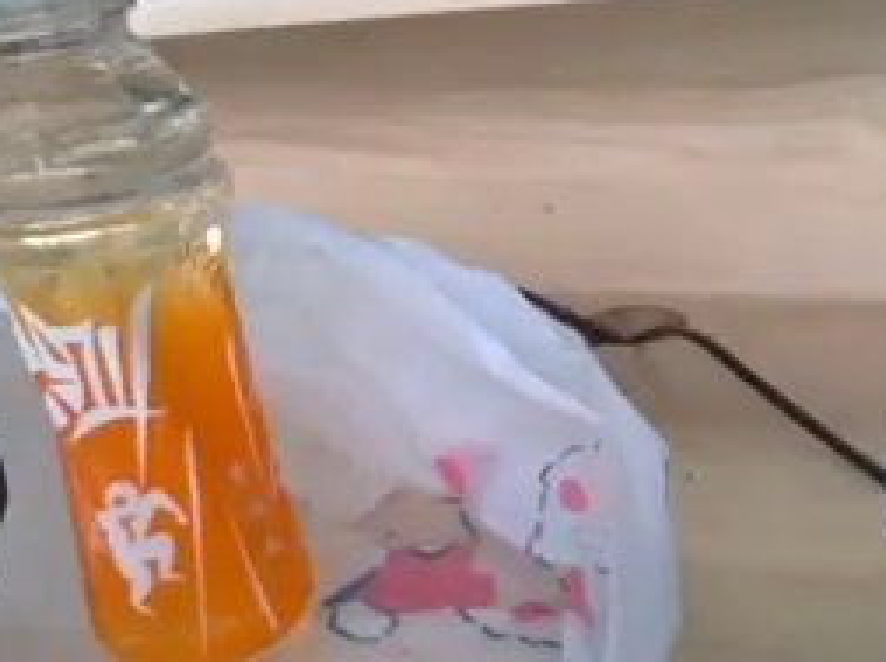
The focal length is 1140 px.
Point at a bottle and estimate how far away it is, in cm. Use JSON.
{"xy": [141, 404], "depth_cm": 31.4}
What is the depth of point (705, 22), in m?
0.53
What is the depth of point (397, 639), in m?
0.39
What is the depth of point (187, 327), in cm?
31.0
